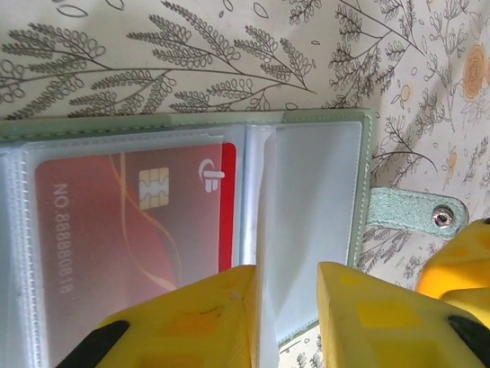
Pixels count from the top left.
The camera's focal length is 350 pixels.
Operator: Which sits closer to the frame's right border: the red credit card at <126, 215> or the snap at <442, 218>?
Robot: the snap
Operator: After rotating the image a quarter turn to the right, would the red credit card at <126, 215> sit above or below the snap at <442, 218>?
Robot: above
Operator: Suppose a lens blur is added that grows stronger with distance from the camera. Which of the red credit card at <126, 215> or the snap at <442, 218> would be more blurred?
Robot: the snap
